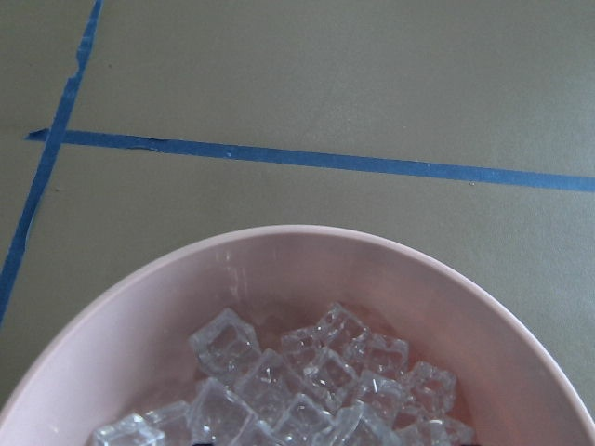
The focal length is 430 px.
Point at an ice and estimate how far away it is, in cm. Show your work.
Position in the image: (226, 347)
Edge pixels: (201, 368), (250, 326)
Apparent size = √((250 − 201)² + (368 − 326)²) = 65 px
Physical size ≈ 2.9 cm
Depth = focal length × physical size / apparent size = 430 × 2.9 / 65 = 19.2 cm
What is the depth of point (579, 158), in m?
0.280
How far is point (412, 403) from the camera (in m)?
0.191
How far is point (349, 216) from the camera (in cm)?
26.4
